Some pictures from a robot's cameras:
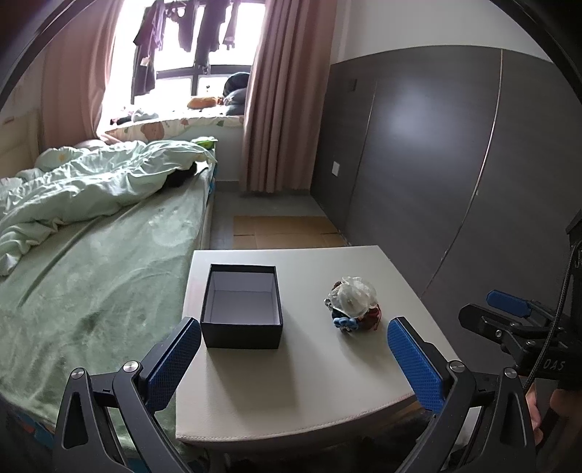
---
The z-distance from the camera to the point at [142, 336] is 26.0 cm.
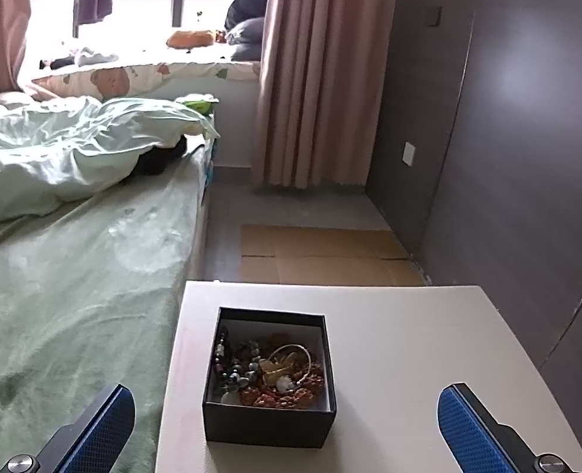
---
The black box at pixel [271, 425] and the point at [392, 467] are 11.7 cm apart.
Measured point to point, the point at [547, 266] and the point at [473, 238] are 32.4 cm apart.
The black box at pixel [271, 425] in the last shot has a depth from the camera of 25.4 cm.
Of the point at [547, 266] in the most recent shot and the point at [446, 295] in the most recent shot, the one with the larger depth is the point at [547, 266] in the most recent shot.
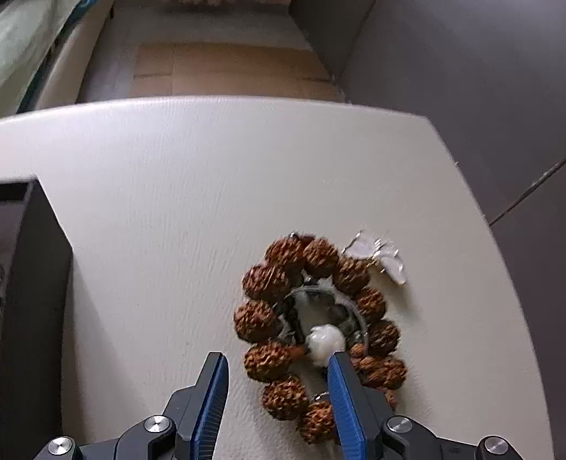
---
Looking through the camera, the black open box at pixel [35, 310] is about 9.8 cm away.
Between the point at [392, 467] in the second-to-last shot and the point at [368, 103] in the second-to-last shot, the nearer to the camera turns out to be the point at [392, 467] in the second-to-last shot.
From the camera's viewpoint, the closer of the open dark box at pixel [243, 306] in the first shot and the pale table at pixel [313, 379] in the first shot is the pale table.
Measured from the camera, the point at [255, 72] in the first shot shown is 114.8 cm away.
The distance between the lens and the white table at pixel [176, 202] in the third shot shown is 17.6 cm.
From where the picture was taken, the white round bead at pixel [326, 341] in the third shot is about 13.4 cm away.
